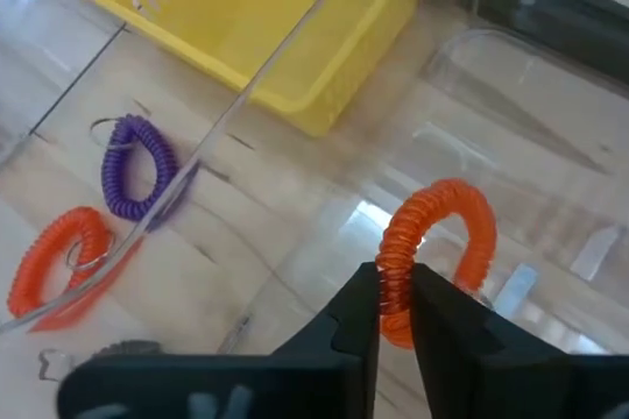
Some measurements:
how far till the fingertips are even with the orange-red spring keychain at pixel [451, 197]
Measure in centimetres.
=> 1.8 cm from the fingertips.
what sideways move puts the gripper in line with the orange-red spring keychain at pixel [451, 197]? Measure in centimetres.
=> Roughly 1.9 cm to the right for the orange-red spring keychain at pixel [451, 197].
